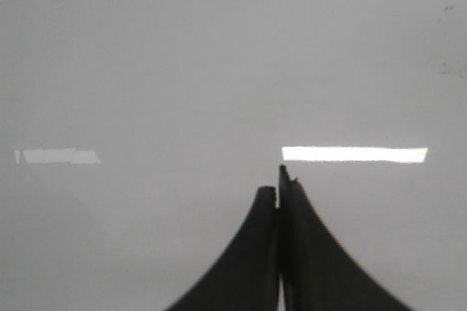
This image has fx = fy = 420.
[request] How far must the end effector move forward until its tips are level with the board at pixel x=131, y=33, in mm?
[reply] Close to 317 millimeters.
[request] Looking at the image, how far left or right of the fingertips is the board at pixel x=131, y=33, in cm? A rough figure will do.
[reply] Looks like 15 centimeters left.
